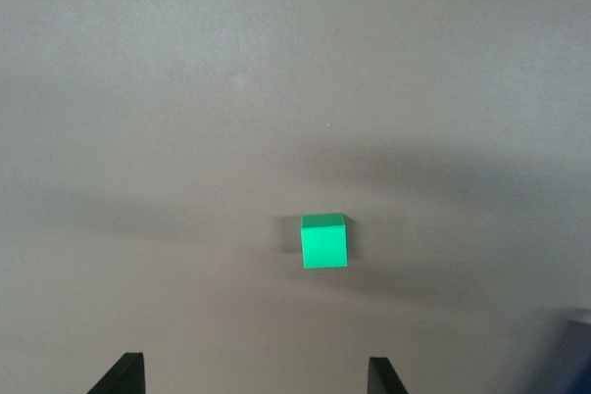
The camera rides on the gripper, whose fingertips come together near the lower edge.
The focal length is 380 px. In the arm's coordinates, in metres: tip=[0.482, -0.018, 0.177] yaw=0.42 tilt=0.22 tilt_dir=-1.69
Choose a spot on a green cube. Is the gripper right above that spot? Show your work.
Green cube: at (323, 231)
Going straight down, the gripper lands at: (289, 256)
Offset right in the image ≈ 0.028 m
Offset up in the image ≈ 0.029 m
Image right, in the arm's axes = (cos(yaw), sin(yaw)) = (cos(0.42), sin(0.42)) = (0.913, 0.408)
Image up, in the arm's axes = (-sin(yaw), cos(yaw)) = (-0.408, 0.913)
Move = offset right × image right + offset up × image up = 0.028 × (0.913, 0.408) + 0.029 × (-0.408, 0.913) = (0.014, 0.038) m
Target = tip + move = (0.482, -0.018) + (0.014, 0.038) = (0.496, 0.020) m
Distance to move = √(0.014² + 0.038²) = 0.040 m
Lined up (within 0.02 m)? 0.040 ≥ 0.02, so no
